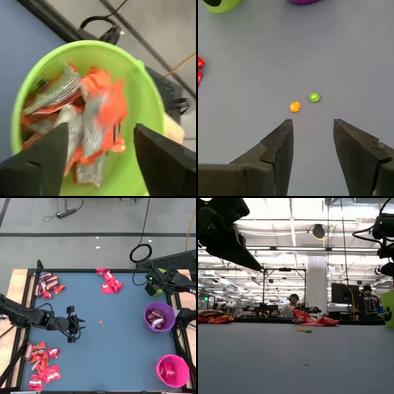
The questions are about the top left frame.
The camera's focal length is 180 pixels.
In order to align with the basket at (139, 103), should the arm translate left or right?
I'd say right.
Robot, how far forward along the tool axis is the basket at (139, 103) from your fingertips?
About 3.3 inches, forward only.
